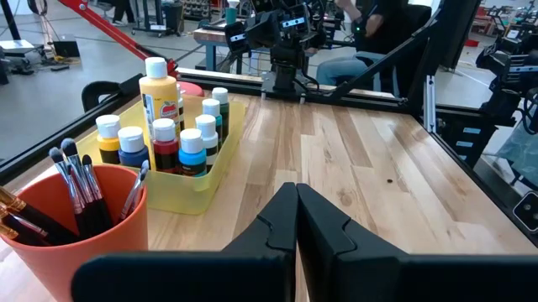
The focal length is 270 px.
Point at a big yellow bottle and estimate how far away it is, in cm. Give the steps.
Location: (157, 84)
Edge pixels: (142, 99), (176, 95)
Size in pixels = sqrt((176 - 142)**2 + (99 - 95)**2) = 34 px
Physical size ~ 4.5 cm
Depth = focal length * physical size / size in pixels = 270 * 4.5 / 34 = 35.7 cm
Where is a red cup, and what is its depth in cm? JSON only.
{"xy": [53, 261], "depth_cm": 16.1}
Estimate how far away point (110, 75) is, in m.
3.20
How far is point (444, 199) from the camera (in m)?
0.44
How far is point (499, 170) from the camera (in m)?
2.32
